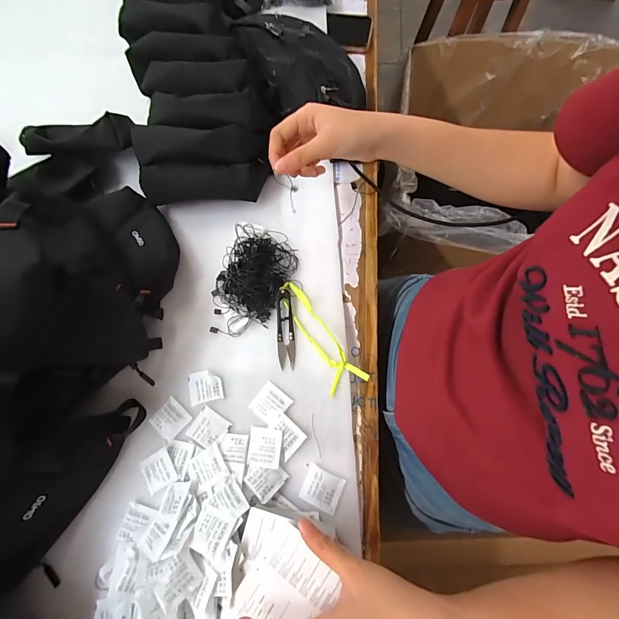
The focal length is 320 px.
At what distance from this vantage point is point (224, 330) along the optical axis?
0.42 meters

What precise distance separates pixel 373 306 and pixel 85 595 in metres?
0.48

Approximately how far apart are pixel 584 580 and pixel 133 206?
648 mm

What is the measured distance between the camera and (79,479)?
360 mm

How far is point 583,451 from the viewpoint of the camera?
192 mm

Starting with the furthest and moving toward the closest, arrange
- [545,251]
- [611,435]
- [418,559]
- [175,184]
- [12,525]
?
[418,559], [175,184], [12,525], [545,251], [611,435]

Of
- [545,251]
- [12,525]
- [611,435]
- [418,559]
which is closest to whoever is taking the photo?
[611,435]

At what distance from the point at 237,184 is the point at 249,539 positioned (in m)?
0.43

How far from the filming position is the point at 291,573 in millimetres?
304

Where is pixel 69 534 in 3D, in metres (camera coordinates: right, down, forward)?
(-0.285, 0.267, 0.375)

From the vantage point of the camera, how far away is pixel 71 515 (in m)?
0.37

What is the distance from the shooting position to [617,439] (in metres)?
0.17

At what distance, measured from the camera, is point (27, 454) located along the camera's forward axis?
315 millimetres

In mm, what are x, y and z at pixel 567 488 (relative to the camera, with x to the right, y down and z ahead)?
(167, 116, 204)

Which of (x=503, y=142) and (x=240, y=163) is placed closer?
(x=503, y=142)

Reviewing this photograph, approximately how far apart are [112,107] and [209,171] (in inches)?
15.58

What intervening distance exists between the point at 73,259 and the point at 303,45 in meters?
0.46

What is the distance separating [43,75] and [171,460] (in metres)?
0.76

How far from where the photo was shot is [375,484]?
36.9 centimetres

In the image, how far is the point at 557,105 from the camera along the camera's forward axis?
0.91m

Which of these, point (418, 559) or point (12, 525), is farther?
point (418, 559)

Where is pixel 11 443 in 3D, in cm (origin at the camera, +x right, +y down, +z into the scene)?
(-28.9, 13.0, 30.6)

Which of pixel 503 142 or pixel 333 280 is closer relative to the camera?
pixel 503 142
